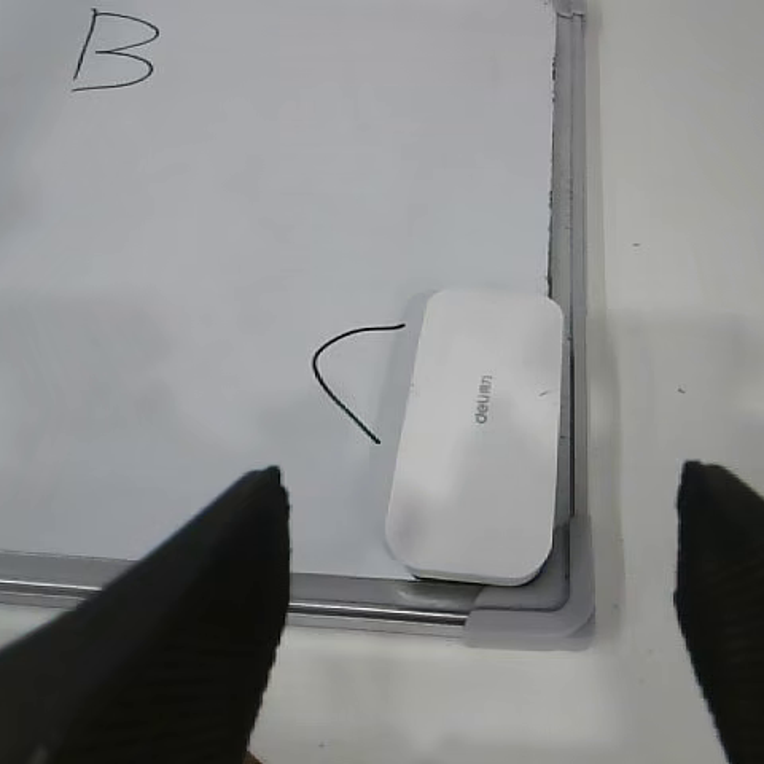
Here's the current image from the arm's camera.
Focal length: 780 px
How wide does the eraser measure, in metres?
0.060 metres
